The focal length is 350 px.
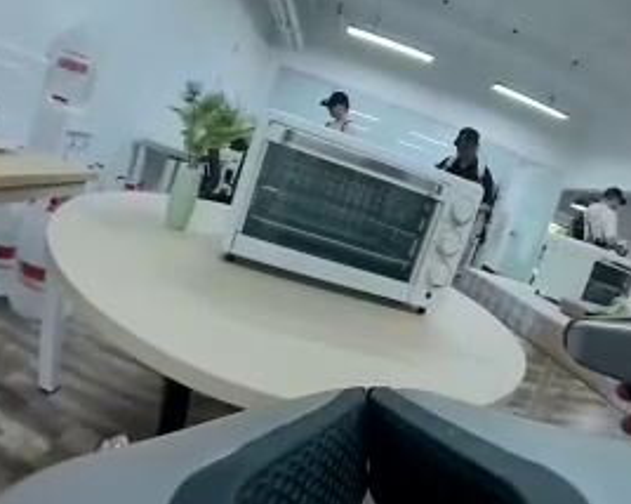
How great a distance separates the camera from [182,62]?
11.071 feet

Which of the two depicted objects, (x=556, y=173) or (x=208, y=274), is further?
(x=556, y=173)

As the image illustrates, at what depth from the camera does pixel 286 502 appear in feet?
0.246

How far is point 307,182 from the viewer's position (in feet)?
2.107

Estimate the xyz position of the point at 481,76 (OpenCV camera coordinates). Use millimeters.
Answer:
(2957, -3178, 5506)

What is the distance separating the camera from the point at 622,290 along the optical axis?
1365mm

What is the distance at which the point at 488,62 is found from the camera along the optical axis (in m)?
5.425

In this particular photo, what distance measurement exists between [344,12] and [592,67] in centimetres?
447.8

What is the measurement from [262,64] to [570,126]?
5.993 metres

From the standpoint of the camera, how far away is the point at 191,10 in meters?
3.089

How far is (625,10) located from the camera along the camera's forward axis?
2800 mm

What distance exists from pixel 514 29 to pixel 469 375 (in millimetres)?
6046

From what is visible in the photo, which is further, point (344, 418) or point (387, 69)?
point (387, 69)

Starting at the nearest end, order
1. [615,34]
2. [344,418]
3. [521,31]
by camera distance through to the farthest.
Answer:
1. [344,418]
2. [615,34]
3. [521,31]

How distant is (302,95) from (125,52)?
12.540 ft

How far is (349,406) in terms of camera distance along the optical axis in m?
0.100

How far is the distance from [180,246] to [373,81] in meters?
5.930

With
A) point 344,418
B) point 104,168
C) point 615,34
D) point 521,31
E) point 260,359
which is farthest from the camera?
point 521,31

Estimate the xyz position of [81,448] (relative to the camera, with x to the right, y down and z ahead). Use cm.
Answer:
(-83.1, 69.4, 109.4)

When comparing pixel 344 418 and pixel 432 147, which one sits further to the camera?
pixel 432 147

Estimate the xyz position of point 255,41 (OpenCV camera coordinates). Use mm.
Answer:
(-1022, -3277, 5042)

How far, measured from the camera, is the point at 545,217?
5656 millimetres

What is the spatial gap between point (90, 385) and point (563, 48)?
6813 mm
